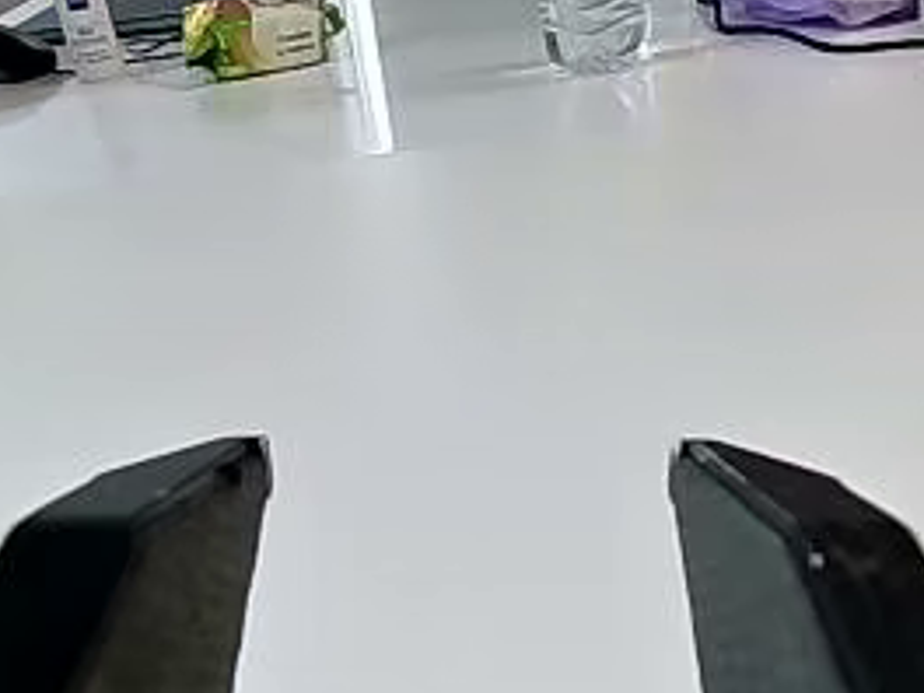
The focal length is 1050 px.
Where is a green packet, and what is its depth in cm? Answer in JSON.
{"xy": [257, 33], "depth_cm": 70.2}
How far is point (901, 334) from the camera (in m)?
0.34
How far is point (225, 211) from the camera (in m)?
0.50
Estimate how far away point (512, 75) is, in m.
0.64
